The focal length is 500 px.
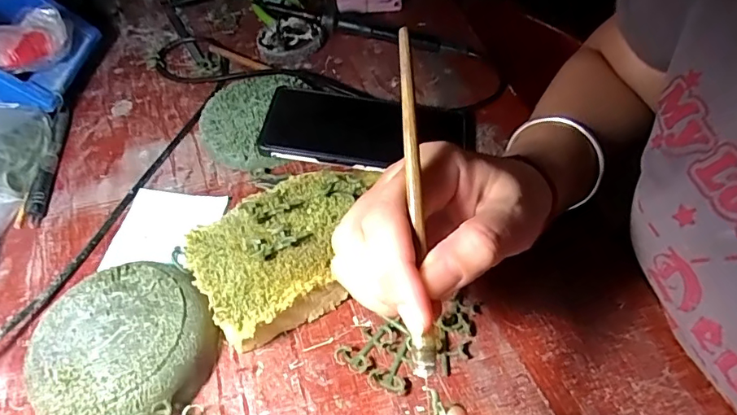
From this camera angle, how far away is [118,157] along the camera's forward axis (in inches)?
17.34

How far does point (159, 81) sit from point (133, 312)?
293 mm

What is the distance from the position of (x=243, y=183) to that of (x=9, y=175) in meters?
0.188

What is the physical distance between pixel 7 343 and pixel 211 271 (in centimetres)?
15.2

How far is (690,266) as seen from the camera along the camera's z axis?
233mm

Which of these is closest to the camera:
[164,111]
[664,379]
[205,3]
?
[664,379]

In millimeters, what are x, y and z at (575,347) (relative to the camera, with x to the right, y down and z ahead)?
(124, 84, 298)

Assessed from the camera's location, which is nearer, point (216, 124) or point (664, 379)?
point (664, 379)

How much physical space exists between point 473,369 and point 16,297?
0.320 metres

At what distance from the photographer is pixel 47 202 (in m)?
0.409

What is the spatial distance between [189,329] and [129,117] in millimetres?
269

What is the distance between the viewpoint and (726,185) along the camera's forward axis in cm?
22.3

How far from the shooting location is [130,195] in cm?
40.4

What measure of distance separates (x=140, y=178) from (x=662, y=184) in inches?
14.90

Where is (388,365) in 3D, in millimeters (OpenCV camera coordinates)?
(12, 95, 299)

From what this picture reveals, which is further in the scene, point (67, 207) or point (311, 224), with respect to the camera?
point (67, 207)

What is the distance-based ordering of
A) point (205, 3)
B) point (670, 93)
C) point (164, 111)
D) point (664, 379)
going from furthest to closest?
1. point (205, 3)
2. point (164, 111)
3. point (664, 379)
4. point (670, 93)

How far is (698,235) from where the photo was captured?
231 mm

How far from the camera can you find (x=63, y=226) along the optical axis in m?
0.394

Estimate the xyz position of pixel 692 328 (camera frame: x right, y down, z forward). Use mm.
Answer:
(154, 57, 236)

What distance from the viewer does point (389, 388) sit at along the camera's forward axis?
11.40 inches

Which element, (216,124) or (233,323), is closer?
(233,323)

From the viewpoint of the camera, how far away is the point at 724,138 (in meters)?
0.224
